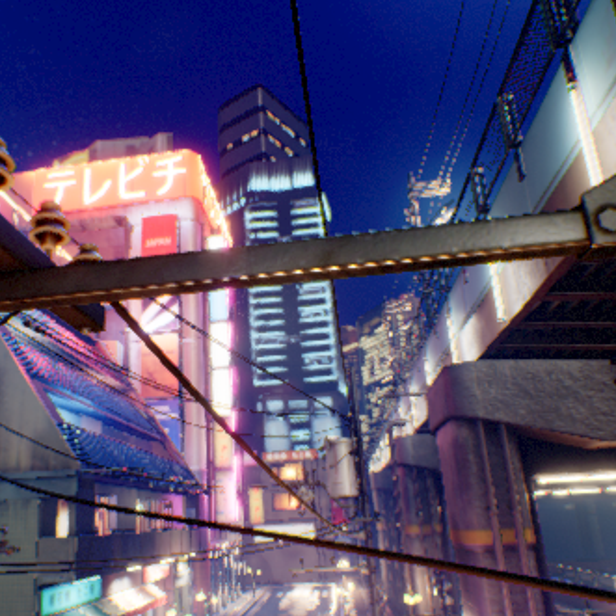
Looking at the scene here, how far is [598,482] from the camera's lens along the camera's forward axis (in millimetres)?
29339

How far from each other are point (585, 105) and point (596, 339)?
7757 mm

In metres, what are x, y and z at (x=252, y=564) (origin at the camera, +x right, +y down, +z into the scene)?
(-5.86, 26.17, 58.61)

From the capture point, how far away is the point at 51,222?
1.75 metres

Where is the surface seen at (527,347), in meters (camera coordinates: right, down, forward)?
(5.20, 1.00, 15.04)

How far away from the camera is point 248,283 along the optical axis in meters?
1.50

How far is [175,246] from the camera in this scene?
41796 mm

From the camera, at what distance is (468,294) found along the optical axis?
16188 millimetres

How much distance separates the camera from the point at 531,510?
15.9m

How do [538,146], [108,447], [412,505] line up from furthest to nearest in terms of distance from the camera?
[412,505] > [108,447] > [538,146]

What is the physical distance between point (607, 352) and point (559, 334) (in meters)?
2.49

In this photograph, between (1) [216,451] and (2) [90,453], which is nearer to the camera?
(2) [90,453]

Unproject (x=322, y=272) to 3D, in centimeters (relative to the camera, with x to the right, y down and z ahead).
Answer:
(3, -8, 148)

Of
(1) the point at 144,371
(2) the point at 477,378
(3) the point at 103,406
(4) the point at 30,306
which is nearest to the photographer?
(4) the point at 30,306

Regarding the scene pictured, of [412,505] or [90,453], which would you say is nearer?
[90,453]

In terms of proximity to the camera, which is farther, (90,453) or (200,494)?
(200,494)

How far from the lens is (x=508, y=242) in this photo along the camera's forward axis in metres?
1.47

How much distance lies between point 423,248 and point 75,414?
81.9 feet

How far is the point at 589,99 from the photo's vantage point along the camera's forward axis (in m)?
8.76

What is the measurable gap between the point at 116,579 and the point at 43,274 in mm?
23311

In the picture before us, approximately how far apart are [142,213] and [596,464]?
116 feet

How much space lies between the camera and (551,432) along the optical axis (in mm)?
15345

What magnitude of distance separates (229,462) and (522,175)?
31.8 meters
